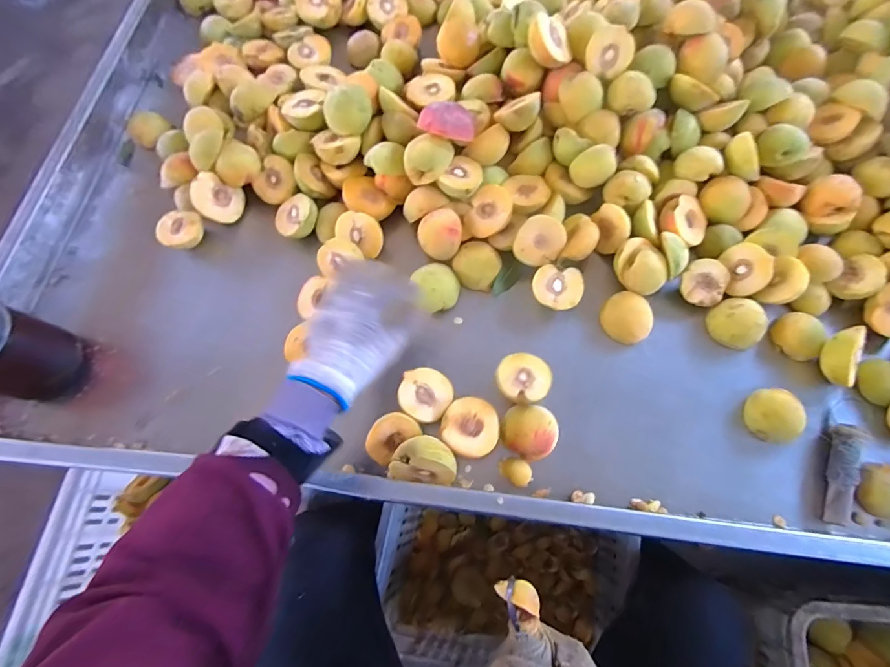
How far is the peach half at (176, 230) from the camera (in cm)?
58.1
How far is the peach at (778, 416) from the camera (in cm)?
49.9
